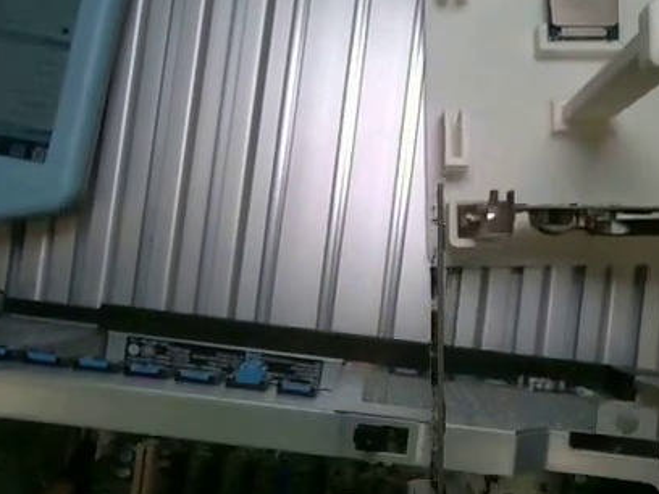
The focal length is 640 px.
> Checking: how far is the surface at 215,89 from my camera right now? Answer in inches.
16.5 in
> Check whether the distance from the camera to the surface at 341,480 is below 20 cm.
No
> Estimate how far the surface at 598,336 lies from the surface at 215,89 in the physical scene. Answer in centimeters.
29.2 cm
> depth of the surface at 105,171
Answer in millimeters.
418 mm
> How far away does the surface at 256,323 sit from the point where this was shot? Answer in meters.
0.395 m
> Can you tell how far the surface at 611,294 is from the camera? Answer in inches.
15.4 in
